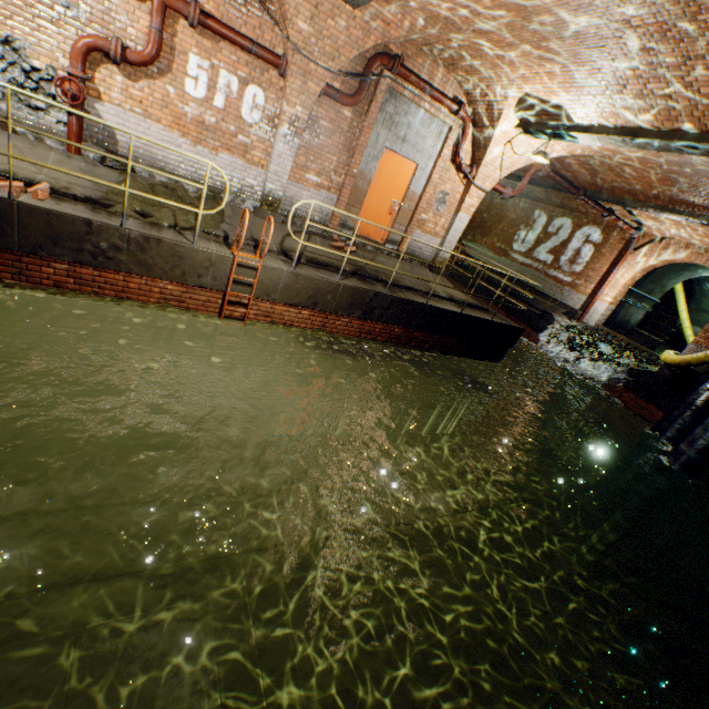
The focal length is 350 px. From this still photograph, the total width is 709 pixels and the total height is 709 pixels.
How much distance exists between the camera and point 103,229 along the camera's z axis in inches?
206

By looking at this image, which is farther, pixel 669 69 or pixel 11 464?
pixel 11 464

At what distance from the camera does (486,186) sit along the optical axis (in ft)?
32.3

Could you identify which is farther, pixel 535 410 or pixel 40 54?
pixel 535 410

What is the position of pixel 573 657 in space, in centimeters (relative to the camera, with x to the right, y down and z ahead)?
(496, 687, 804)

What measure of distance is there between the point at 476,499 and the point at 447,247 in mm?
7825

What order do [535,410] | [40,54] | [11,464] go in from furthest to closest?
[535,410] > [11,464] > [40,54]

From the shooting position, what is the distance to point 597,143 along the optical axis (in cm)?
712

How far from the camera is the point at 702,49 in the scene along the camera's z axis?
14.1 feet

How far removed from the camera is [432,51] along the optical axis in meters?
7.48

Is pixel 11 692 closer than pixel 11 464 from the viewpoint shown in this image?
Yes

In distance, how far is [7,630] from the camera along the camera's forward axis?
4.98m

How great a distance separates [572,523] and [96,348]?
14.2 metres

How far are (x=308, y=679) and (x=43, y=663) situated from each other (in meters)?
3.83

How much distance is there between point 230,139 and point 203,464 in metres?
6.90

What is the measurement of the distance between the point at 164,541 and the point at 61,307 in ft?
14.7

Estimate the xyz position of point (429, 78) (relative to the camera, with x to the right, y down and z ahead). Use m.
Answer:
(1.70, -6.27, 8.05)

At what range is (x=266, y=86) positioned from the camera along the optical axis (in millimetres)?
6953

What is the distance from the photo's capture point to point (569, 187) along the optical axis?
444 inches

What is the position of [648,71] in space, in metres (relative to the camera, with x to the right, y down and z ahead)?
(4.18, -4.02, 5.04)

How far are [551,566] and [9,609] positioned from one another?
39.6ft

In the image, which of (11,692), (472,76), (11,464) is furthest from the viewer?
(472,76)

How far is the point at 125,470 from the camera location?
7086mm
